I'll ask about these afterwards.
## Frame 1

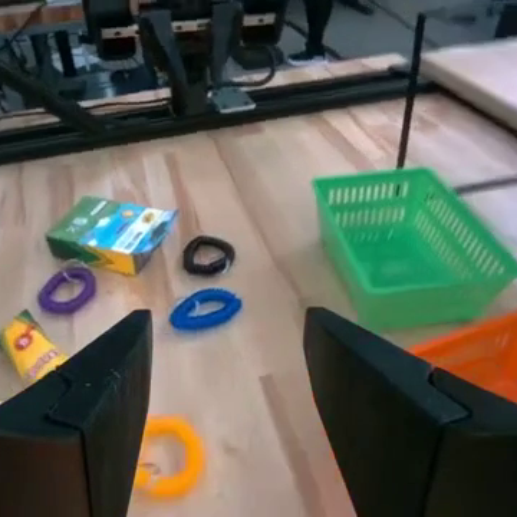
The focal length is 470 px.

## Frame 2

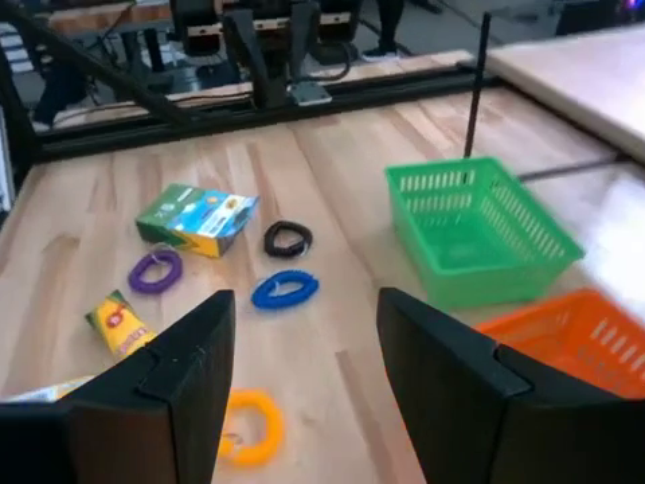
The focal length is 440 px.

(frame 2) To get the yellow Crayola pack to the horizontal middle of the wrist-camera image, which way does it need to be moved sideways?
right

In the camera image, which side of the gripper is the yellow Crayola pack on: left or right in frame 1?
left

